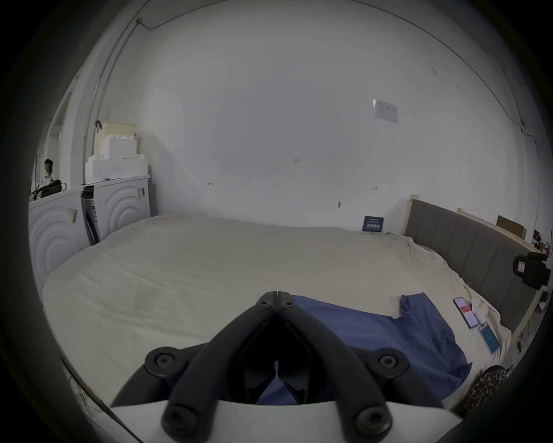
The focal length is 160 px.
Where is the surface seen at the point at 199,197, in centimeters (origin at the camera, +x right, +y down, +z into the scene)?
(-63.1, -20.1, 122.8)

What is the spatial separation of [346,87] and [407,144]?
652 millimetres

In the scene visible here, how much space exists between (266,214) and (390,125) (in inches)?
47.30

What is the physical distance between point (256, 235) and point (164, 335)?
696mm

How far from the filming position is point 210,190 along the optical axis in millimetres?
1204

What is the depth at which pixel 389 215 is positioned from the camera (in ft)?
3.628

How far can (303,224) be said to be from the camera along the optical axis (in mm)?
1201

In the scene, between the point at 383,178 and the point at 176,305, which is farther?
the point at 383,178

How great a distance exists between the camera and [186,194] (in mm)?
1234

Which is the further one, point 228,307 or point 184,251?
point 184,251

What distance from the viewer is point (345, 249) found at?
0.797 meters

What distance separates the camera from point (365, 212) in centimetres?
112.6

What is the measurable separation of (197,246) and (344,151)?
1095 millimetres

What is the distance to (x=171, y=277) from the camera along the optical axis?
1.564ft

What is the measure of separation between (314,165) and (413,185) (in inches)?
34.06

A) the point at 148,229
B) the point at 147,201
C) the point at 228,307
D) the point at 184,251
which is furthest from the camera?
the point at 147,201

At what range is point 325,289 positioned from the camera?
49.7 cm

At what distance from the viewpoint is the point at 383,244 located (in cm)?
86.8

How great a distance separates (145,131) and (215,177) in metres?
0.985

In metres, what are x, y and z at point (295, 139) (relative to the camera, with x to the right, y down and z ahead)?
(0.131, -0.570, 1.037)

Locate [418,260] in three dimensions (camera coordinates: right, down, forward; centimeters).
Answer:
(75.8, 20.5, 64.4)

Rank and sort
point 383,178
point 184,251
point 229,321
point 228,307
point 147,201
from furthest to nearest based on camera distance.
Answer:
point 147,201 → point 383,178 → point 184,251 → point 228,307 → point 229,321

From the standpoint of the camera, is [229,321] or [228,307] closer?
[229,321]
